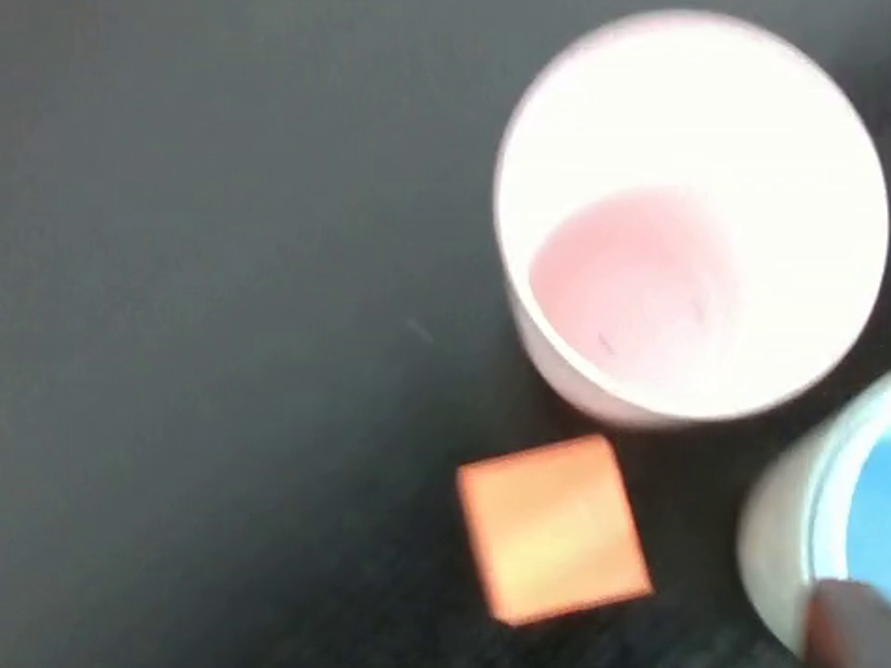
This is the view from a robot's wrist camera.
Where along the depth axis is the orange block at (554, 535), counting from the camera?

30.9 cm

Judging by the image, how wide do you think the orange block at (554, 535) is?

4.3 cm

